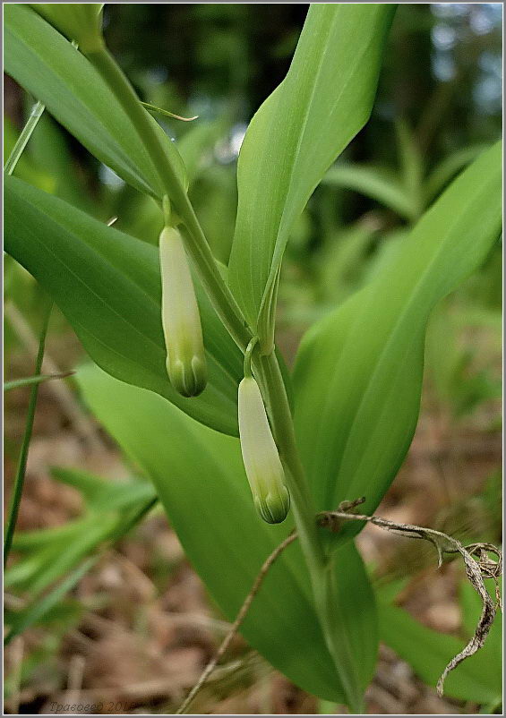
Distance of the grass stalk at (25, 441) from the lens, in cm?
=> Approx. 20.1 cm.
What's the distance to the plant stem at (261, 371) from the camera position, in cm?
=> Approx. 17.8 cm.
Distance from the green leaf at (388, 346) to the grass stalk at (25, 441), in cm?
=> Approx. 8.7 cm.
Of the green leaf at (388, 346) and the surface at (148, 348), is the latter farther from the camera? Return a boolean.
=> False
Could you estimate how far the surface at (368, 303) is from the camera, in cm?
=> Approx. 22.8 cm.
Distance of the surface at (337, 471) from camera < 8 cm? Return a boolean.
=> False
